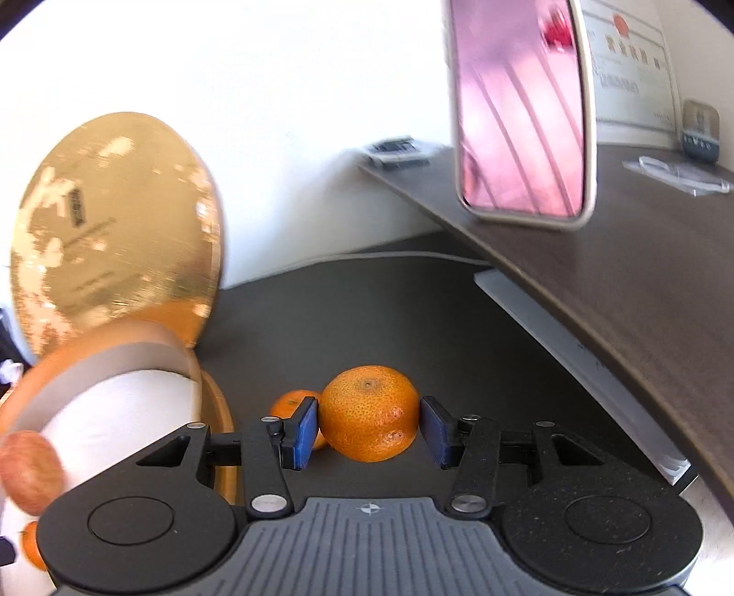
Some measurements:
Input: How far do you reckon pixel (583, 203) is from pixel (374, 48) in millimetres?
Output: 371 millimeters
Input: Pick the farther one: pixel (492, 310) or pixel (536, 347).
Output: pixel (492, 310)
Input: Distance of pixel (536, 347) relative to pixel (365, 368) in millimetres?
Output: 203 millimeters
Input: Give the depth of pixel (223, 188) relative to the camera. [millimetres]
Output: 406 millimeters
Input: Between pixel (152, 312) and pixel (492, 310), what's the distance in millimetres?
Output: 369 millimeters
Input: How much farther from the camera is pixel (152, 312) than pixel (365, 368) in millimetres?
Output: 187 millimeters
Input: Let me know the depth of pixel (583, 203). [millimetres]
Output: 150 millimeters
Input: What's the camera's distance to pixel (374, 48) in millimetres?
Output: 346 millimeters
